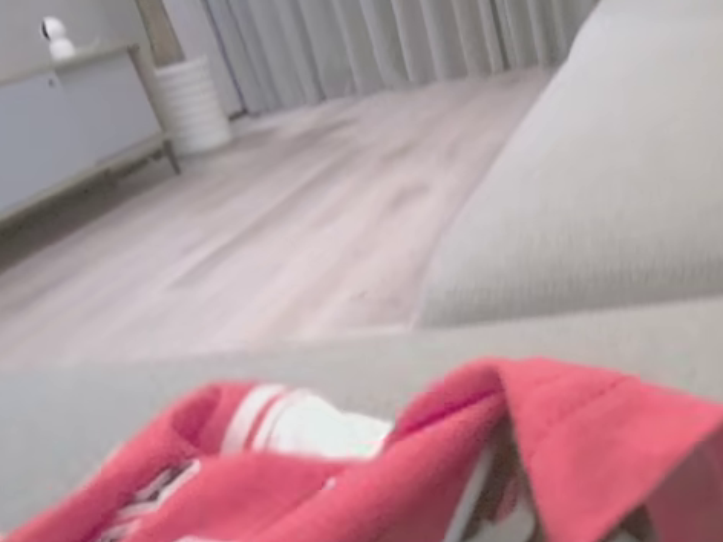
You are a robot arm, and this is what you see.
[INFO] the spot at (235, 282) depth value: 1849mm
[INFO] depth reading for the spot at (109, 472): 290mm
[INFO] greater camera distance (the spot at (117, 472), the spot at (593, 127)): The spot at (593, 127)
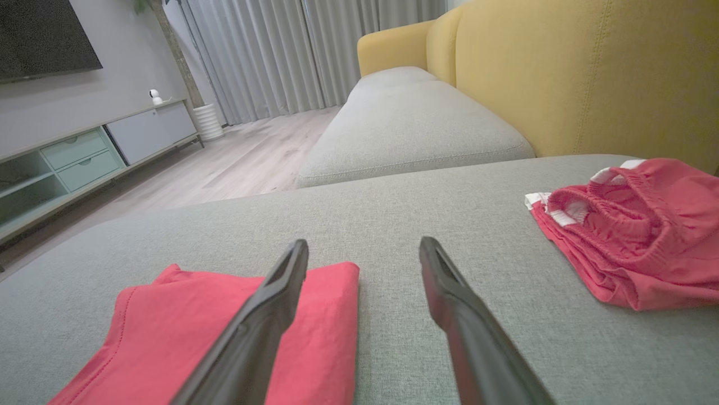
[INFO] the spot at (109, 59) depth value: 2247mm
[INFO] depth reading for the spot at (333, 56): 3280mm
[INFO] greater camera distance (the spot at (458, 16), the spot at (418, 46)): The spot at (418, 46)
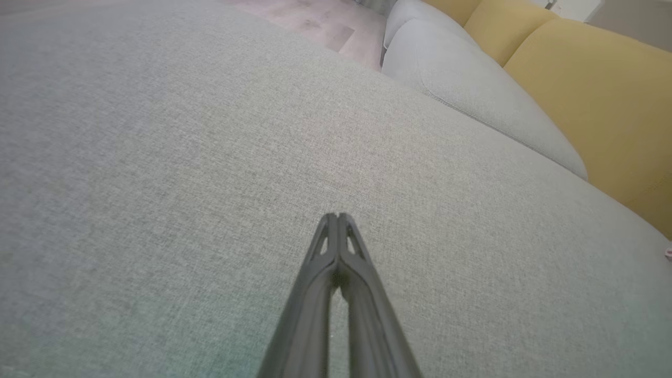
[INFO] the spot at (354, 146) depth value: 217mm
[INFO] depth reading for the spot at (535, 206): 264mm
[INFO] greater camera distance (the spot at (549, 126), the spot at (171, 263)): The spot at (549, 126)
